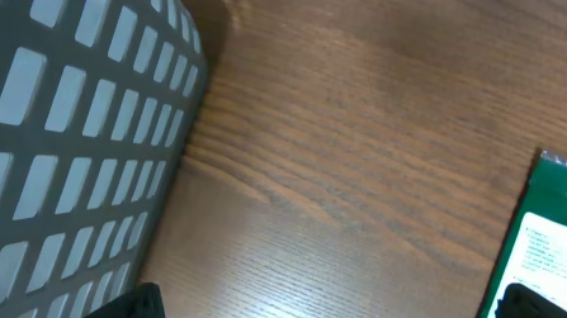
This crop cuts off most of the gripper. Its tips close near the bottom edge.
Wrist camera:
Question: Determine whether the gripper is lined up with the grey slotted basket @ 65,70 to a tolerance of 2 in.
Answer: No.

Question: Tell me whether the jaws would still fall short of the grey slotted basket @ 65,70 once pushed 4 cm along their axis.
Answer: Yes.

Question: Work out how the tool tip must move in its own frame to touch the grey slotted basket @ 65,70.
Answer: Left by 3.9 in, up by 1.4 in, forward by 3.3 in.

